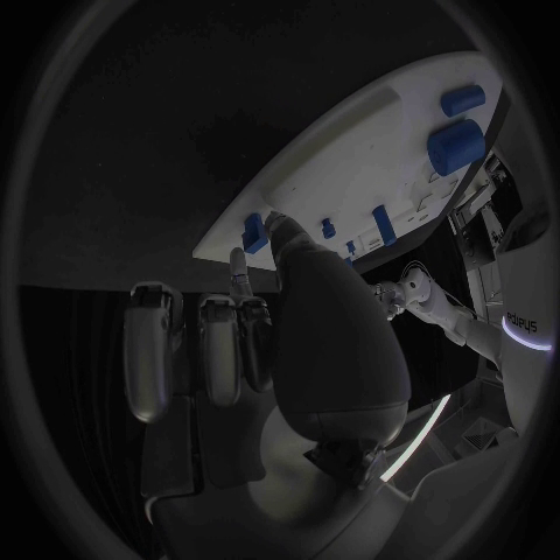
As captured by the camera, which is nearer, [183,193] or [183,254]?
[183,193]

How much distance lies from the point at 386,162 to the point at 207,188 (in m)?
0.151

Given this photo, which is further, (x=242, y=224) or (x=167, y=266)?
(x=167, y=266)

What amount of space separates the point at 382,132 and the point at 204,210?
152mm

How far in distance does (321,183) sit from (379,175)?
6.0cm

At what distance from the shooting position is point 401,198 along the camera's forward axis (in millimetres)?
176

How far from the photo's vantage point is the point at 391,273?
1071 mm

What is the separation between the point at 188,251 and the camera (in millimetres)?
177

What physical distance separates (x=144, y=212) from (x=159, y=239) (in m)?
0.039

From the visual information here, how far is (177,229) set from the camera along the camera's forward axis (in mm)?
138

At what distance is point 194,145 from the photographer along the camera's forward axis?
0.259 feet

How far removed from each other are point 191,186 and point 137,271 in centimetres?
15.3

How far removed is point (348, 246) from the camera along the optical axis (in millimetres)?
283

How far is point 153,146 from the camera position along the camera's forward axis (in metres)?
0.066

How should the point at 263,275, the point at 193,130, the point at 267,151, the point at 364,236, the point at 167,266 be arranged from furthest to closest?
the point at 263,275 → the point at 364,236 → the point at 167,266 → the point at 267,151 → the point at 193,130

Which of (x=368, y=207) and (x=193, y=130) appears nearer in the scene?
(x=193, y=130)

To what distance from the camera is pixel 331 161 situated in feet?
0.307

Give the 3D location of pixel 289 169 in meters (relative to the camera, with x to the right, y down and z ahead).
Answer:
(0.009, -0.061, 0.099)

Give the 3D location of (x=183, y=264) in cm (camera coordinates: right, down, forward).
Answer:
(-13.0, -1.6, 19.8)

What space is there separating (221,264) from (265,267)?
3.16 inches

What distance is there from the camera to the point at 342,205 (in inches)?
5.67

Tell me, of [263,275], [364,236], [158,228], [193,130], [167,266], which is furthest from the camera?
[263,275]

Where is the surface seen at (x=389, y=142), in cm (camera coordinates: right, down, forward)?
(8.3, -8.0, 8.1)
